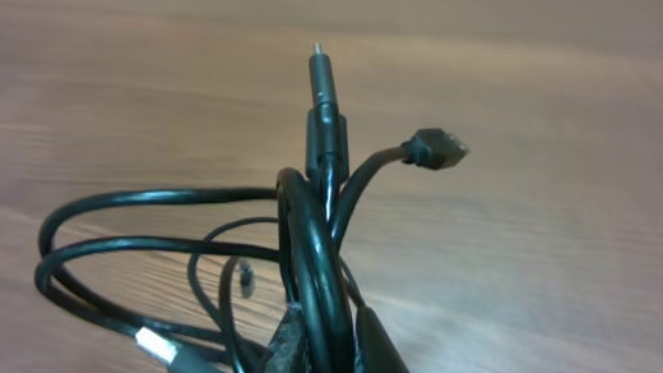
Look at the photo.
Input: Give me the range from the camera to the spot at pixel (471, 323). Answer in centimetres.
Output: around 33.6 cm
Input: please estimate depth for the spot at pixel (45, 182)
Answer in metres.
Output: around 0.501 m
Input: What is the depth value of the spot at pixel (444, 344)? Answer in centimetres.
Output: around 33.0 cm
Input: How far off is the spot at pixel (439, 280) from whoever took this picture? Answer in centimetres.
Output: around 36.0 cm
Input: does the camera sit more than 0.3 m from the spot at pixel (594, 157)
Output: yes
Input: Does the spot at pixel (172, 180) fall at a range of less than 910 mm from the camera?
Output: yes
